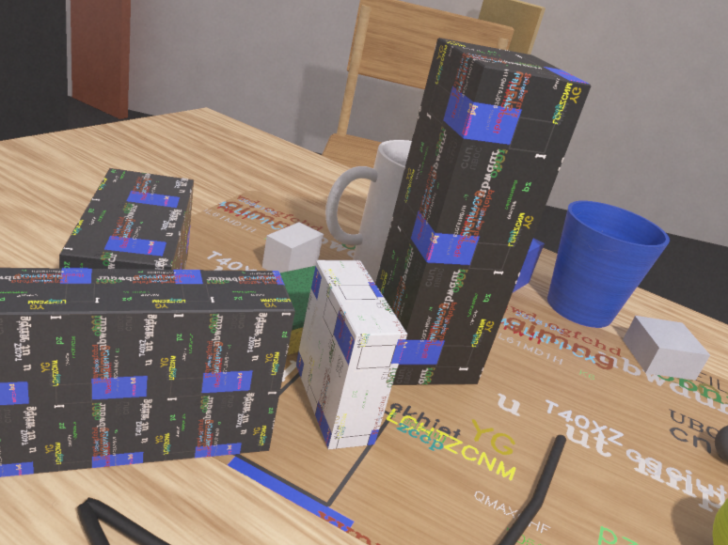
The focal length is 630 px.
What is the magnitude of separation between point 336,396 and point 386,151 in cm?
26.4

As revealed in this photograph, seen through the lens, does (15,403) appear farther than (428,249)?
No

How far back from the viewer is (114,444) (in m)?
0.315

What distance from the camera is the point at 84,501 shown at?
30.2 cm

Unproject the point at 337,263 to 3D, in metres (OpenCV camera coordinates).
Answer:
(-0.016, -0.005, 0.385)

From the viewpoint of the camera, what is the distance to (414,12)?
1.685 m

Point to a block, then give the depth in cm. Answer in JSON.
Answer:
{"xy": [665, 348], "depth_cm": 49.7}

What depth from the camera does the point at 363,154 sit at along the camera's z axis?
174.3cm

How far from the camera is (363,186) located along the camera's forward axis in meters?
0.736

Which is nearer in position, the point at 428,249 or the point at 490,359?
the point at 428,249

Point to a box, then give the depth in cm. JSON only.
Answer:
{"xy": [472, 202], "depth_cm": 36.5}

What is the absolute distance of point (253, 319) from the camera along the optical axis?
0.989 ft

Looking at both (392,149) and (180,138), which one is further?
(180,138)

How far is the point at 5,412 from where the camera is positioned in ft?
0.934

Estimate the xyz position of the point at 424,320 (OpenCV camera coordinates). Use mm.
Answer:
(39, 31, 403)

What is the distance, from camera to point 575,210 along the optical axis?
1.850 ft

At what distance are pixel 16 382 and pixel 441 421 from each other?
9.65 inches

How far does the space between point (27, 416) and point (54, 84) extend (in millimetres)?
1420

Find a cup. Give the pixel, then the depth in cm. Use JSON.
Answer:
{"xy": [601, 261], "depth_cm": 51.7}

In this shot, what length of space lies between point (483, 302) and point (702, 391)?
22.8 cm
